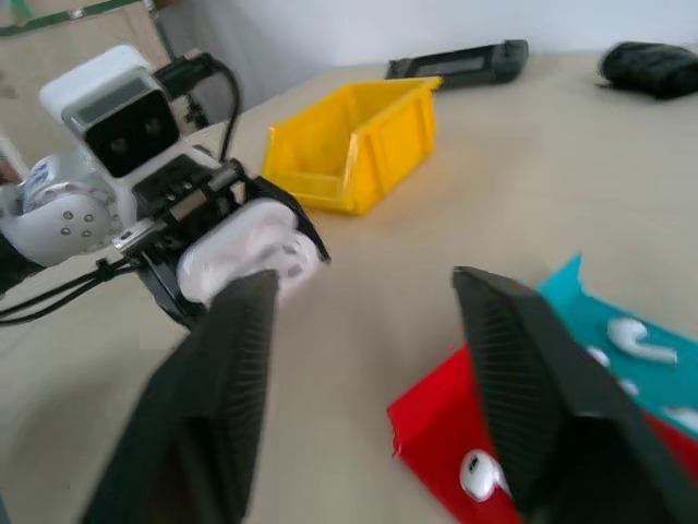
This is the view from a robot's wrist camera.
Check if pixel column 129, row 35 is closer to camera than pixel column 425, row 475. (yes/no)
no
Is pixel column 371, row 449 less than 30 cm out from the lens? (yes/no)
yes
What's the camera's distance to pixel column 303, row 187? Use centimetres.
42.3 cm
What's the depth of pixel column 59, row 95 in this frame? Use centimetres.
18.2 cm
